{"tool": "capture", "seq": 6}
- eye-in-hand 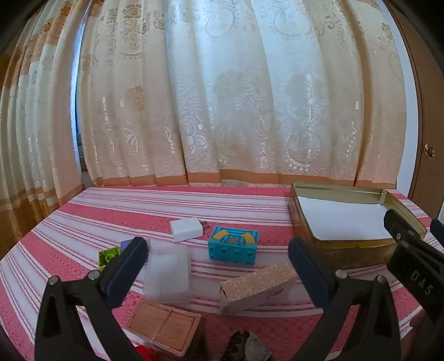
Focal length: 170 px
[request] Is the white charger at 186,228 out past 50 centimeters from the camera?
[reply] No
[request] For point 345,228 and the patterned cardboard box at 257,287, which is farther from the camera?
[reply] Point 345,228
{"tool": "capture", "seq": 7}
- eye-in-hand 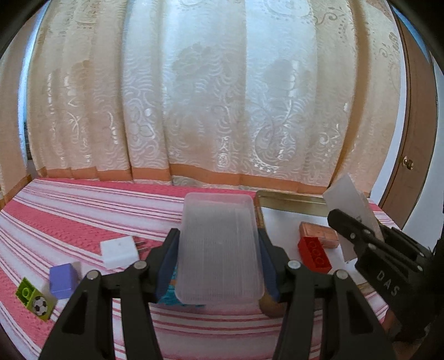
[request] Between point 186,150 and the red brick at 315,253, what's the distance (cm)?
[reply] 30.8 centimeters
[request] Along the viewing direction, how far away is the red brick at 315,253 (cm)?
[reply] 19.8 centimeters
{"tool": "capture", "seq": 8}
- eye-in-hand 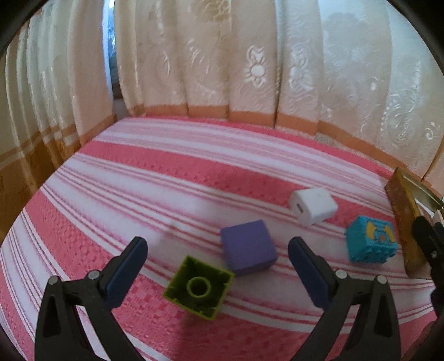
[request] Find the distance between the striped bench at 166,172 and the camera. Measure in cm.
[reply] 21.8 centimeters
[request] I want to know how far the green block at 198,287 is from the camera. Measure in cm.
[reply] 9.5 centimeters
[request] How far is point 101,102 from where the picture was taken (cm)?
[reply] 31.0 centimeters
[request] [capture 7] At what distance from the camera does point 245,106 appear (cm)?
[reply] 30.9 centimeters
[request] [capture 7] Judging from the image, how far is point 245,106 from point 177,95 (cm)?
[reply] 13.9 centimeters
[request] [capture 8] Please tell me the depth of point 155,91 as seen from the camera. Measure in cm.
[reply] 32.9 centimeters
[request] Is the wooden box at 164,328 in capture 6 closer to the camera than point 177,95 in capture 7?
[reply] Yes
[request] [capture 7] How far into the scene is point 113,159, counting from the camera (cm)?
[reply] 31.8 centimeters
